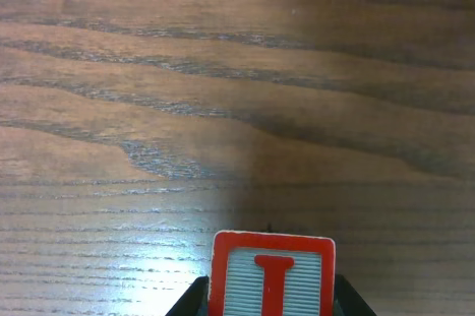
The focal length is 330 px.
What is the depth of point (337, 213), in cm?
10.9
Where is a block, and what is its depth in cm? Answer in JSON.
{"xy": [272, 278], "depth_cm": 7.9}
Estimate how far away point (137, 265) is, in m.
0.114
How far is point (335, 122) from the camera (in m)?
0.108
